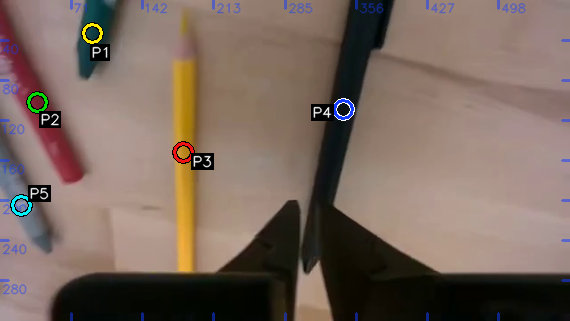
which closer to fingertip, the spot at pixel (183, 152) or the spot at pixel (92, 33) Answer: The spot at pixel (183, 152).
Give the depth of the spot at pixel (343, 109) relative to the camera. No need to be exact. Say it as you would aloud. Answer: One hundred four millimetres.
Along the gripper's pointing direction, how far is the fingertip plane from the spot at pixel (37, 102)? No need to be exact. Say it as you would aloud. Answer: Twelve millimetres.
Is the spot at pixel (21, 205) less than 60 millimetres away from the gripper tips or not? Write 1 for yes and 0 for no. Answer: 0
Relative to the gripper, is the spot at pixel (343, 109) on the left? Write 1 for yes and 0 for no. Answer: 0
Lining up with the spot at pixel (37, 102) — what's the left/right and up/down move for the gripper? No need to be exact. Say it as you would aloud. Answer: Left by one hundred two millimetres / up by thirty-nine millimetres.
